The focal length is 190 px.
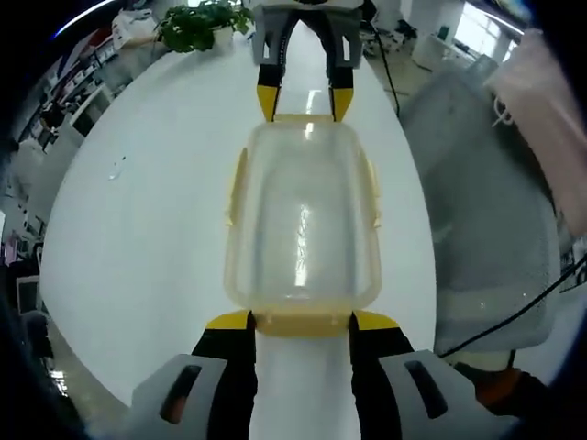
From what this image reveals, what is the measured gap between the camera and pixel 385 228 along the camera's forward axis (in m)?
0.225

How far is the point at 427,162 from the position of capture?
320 mm

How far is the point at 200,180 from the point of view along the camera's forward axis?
0.256 metres

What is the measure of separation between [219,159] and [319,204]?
0.171 metres

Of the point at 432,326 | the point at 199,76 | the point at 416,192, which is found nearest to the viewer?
the point at 432,326

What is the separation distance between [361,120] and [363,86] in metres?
0.147

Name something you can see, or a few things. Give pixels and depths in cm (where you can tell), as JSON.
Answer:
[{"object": "white desk", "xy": [146, 230], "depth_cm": 22.7}, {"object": "clear container", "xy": [303, 221]}]

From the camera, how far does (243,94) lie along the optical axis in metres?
0.340

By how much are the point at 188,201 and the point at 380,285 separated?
0.270 m

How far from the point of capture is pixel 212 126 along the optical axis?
0.301m

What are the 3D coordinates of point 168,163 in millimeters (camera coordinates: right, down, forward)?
(-228, -98, 273)

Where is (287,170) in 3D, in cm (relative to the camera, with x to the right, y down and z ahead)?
(-1.4, -6.1, 23.1)

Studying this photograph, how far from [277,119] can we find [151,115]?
43.9 cm

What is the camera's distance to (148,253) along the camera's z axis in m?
0.214

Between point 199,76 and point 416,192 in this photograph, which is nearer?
point 416,192

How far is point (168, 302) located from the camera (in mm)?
190

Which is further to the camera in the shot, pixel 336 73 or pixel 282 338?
pixel 282 338

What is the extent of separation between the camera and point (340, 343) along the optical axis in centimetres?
17.6
